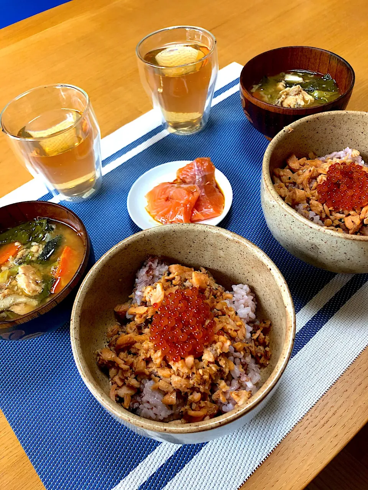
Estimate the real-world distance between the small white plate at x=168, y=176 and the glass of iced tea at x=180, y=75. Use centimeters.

9

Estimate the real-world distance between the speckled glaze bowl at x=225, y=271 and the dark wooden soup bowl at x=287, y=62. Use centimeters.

25

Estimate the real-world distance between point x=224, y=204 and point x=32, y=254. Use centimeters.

17

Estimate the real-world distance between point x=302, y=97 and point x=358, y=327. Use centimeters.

23

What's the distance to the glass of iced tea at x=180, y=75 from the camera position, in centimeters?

57

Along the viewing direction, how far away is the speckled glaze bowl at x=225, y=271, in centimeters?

46

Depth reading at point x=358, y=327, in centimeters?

46

